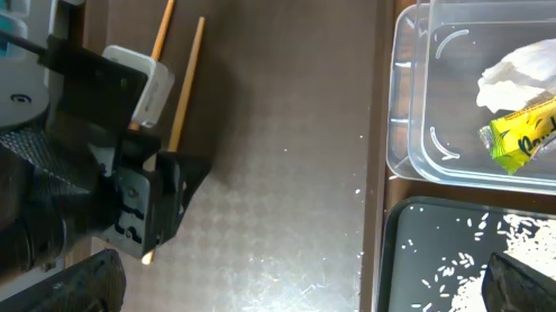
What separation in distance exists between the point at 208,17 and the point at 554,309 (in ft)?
1.13

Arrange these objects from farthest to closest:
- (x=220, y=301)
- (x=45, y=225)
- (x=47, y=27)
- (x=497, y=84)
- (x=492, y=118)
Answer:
(x=47, y=27)
(x=220, y=301)
(x=492, y=118)
(x=497, y=84)
(x=45, y=225)

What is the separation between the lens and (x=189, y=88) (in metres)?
0.35

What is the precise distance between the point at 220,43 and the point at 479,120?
9.18 inches

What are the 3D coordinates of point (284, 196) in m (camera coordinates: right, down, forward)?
(0.007, 0.036, 0.320)

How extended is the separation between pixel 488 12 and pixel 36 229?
331 mm

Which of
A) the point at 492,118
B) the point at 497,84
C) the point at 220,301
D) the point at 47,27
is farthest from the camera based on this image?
the point at 47,27

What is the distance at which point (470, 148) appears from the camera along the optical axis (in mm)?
272

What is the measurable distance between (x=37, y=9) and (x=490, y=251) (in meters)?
0.45

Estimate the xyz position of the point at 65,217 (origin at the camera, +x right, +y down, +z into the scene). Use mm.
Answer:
(-119, 34, 211)

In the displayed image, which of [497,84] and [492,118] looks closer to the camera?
[497,84]

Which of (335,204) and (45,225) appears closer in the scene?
(45,225)

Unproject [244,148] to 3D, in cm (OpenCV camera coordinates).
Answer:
(-3.0, -0.7, 33.2)

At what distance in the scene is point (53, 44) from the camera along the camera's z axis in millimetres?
218

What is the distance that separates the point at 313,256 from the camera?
31.1cm

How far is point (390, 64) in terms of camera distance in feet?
0.96

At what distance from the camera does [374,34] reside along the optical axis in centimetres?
29.7

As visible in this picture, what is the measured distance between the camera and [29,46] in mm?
217

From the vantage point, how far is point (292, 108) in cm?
31.9

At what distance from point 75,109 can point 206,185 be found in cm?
14.0

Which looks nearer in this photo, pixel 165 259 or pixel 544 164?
pixel 544 164

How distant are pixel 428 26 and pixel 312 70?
0.326 ft

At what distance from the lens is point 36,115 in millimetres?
151
